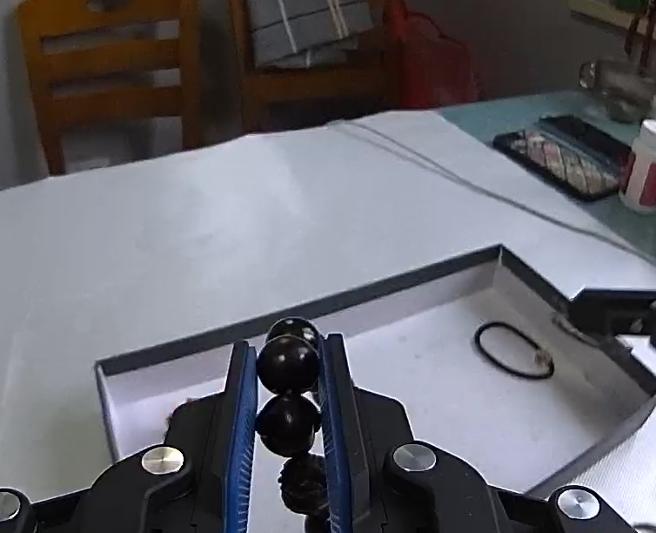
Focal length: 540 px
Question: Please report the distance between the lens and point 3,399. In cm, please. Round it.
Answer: 30

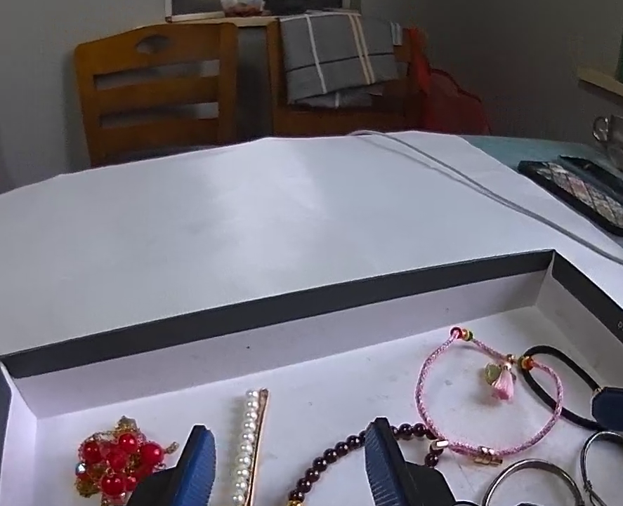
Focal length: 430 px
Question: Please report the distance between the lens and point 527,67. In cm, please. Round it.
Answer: 96

